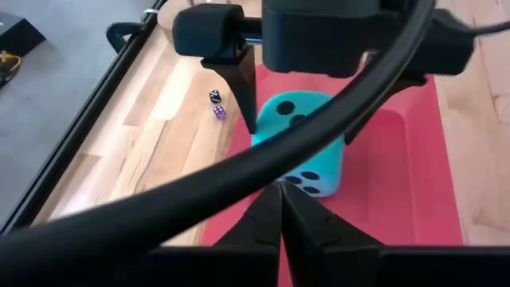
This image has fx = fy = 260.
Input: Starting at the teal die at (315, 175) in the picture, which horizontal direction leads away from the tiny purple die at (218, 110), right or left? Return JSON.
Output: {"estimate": "right"}
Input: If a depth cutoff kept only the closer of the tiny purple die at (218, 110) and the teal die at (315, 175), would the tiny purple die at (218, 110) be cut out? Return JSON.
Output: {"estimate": "yes"}
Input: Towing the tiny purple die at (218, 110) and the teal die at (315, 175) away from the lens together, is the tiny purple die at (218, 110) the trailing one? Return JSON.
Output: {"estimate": "no"}
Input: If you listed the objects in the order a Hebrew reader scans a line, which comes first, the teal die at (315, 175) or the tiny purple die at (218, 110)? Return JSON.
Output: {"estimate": "the teal die"}
